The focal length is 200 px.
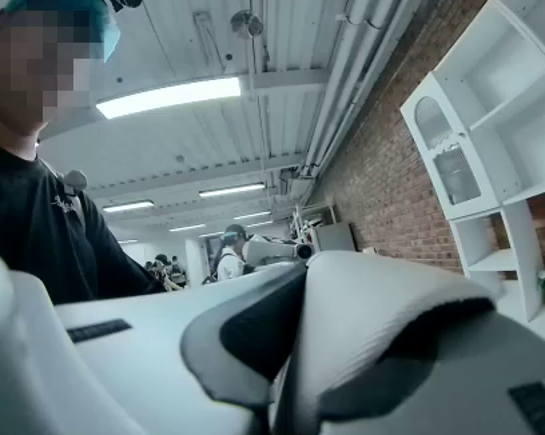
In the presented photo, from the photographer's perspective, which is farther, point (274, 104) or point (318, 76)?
point (274, 104)

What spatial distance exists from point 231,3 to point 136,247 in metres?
4.79

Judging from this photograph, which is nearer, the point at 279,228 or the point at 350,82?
the point at 350,82

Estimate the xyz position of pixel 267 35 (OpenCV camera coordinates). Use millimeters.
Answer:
(-113, -1421, 1216)

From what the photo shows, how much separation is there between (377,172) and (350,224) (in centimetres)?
119.0

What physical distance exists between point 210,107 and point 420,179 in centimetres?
219.5

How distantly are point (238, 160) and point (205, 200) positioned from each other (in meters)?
1.20

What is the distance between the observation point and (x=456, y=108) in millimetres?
511

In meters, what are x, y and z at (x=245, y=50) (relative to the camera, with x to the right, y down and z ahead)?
(-0.296, -1.344, 1.326)

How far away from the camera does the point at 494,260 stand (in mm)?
572

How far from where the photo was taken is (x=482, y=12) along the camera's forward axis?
0.21 metres

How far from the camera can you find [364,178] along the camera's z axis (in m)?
2.11

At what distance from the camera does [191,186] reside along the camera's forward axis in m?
3.59

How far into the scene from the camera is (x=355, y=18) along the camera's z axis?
745mm

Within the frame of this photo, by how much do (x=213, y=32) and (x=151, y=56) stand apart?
1.843 ft

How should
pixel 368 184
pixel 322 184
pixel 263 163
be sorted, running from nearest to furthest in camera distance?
pixel 368 184
pixel 263 163
pixel 322 184

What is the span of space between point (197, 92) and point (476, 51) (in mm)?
1676

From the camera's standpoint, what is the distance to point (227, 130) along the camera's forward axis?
2488 mm

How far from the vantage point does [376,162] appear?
5.782 ft

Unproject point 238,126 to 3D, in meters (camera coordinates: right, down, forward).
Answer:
(-0.473, -1.142, 2.437)

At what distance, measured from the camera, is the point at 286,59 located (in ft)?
4.81

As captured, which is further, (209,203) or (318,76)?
(209,203)

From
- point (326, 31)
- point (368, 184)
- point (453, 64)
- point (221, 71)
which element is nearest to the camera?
point (453, 64)
